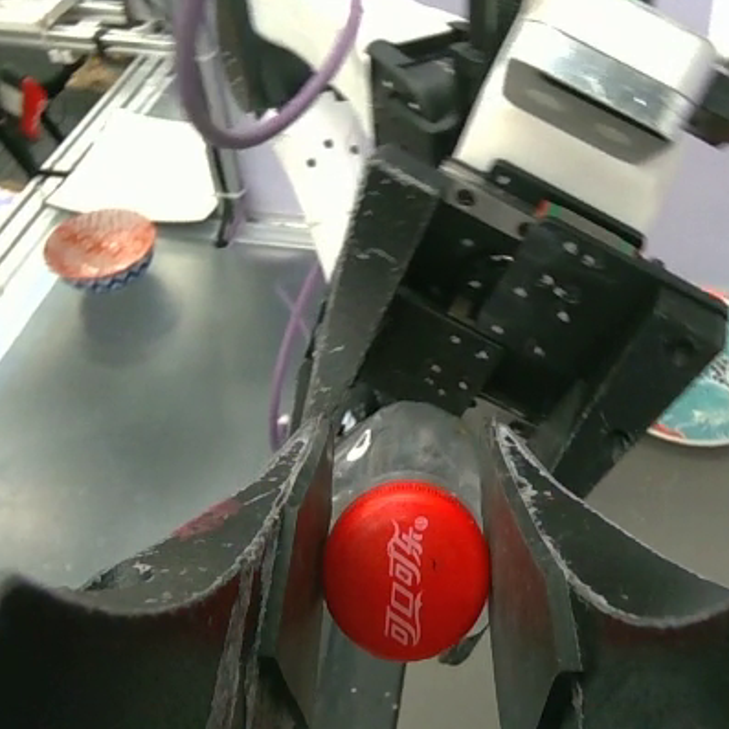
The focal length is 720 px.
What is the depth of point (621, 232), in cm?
20.2
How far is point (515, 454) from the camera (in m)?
0.125
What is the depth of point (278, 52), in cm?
49.3
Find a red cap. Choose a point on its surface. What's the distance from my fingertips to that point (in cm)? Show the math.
Where the fingertips would meet: pixel (411, 439), depth ≈ 14.9 cm
Red cap: pixel (406, 560), depth ≈ 12.1 cm
Forward = object depth - fingertip depth = 12.1 - 14.9 = -2.8 cm
Right of the fingertips ≈ 0.0 cm
Down from the fingertips ≈ 1.7 cm
Total distance = sqrt(forward^2 + right^2 + down^2) = sqrt((-2.8)^2 + 0.0^2 + 1.7^2) = 3.3 cm
